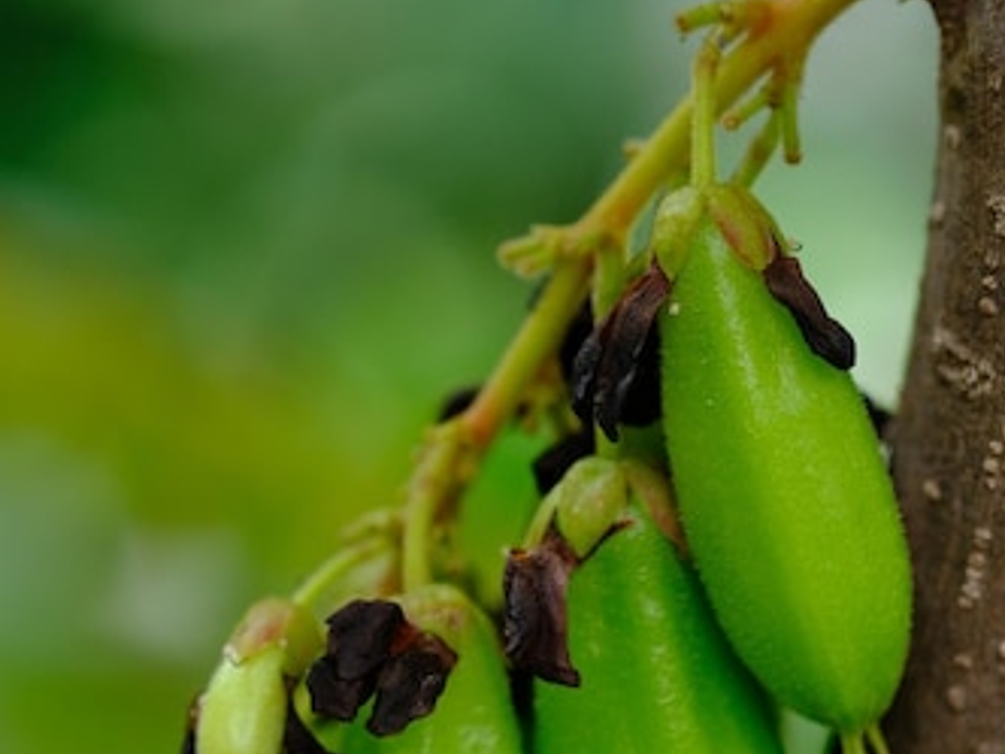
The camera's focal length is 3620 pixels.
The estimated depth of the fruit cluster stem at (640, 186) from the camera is 29.6 cm.
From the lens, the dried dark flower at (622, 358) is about 28.0 cm away.
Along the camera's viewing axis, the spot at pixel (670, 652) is 28.7 cm out.
